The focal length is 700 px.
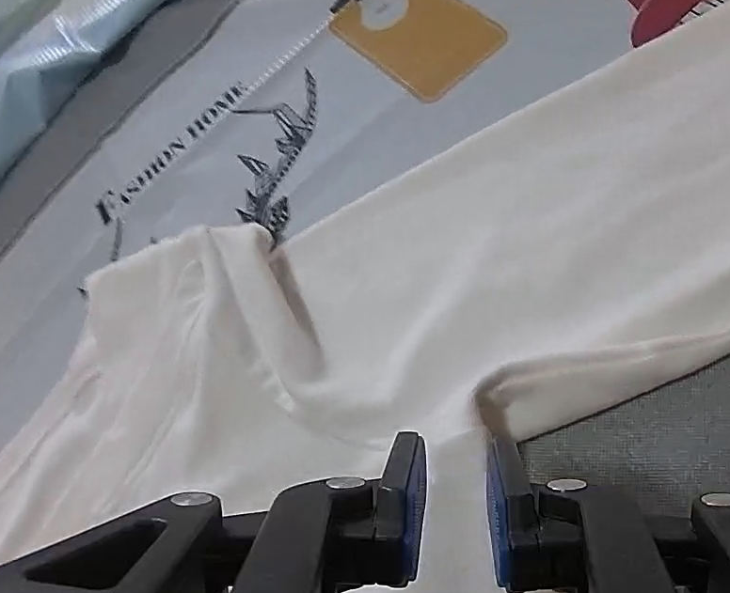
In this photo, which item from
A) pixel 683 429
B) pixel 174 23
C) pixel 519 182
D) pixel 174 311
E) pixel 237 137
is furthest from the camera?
pixel 174 23

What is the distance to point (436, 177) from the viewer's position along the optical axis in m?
0.33

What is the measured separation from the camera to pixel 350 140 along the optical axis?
0.36m

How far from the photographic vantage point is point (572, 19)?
331 millimetres

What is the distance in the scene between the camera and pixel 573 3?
0.34 m

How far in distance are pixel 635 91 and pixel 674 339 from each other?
125 millimetres

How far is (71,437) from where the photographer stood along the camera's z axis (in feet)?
1.21

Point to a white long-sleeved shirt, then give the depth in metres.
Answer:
(557, 241), 0.285 metres

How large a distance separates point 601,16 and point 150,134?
29.4cm

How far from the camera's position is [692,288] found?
24.6cm

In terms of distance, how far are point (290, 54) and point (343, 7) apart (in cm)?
4.5

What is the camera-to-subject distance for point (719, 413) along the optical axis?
22.6 cm

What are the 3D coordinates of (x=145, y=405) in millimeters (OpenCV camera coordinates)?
(-115, 56, 352)

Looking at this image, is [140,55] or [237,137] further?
[140,55]

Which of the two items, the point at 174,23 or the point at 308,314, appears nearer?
the point at 308,314

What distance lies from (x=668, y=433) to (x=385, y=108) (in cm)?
21.9

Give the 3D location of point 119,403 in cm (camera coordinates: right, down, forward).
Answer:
(-13.2, 5.7, 36.1)

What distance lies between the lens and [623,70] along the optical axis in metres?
0.30
